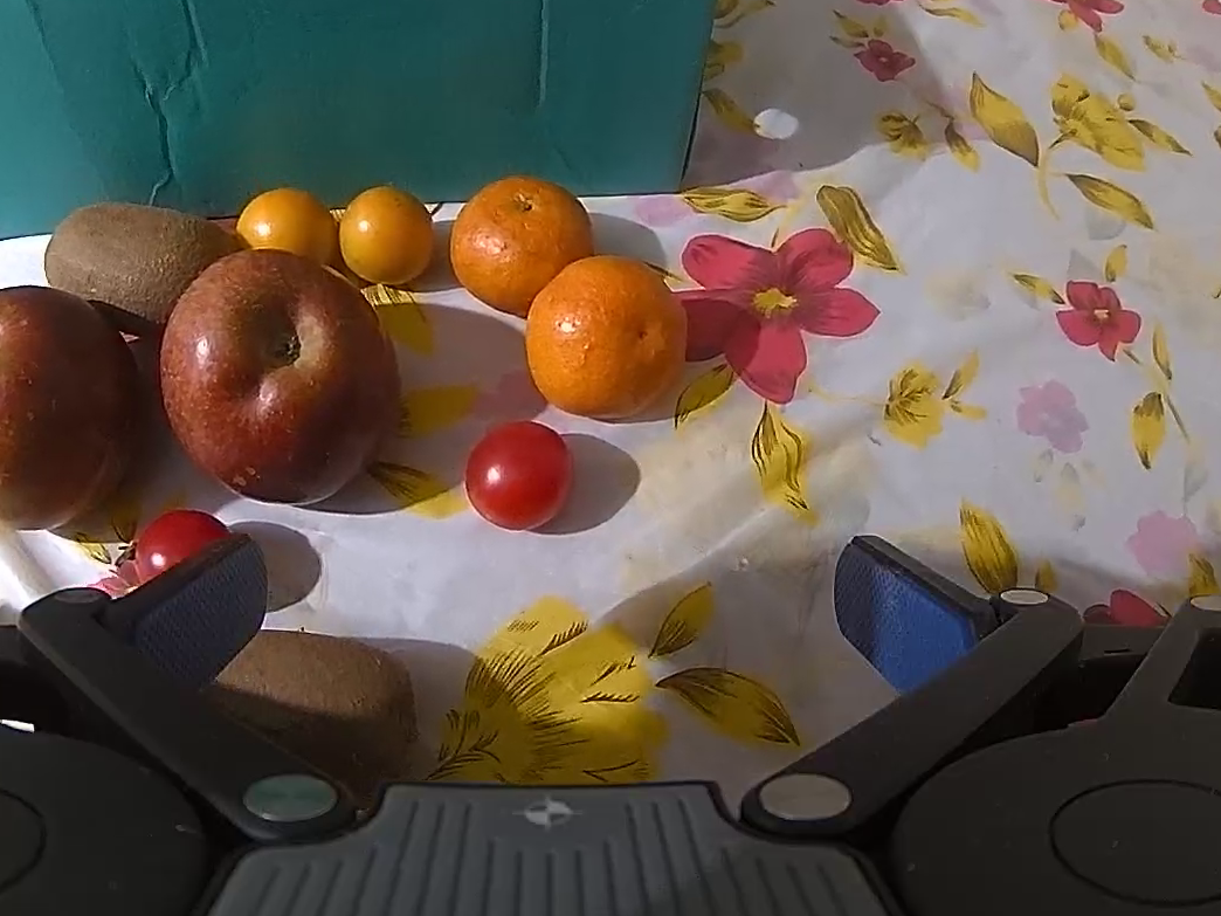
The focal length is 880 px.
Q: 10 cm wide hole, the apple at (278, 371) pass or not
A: Yes.
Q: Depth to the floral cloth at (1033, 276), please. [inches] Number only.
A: 12.0
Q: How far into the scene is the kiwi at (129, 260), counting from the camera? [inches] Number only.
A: 9.5
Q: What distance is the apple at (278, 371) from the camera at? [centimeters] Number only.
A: 21.1
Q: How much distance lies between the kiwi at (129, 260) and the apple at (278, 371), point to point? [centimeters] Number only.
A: 7.4
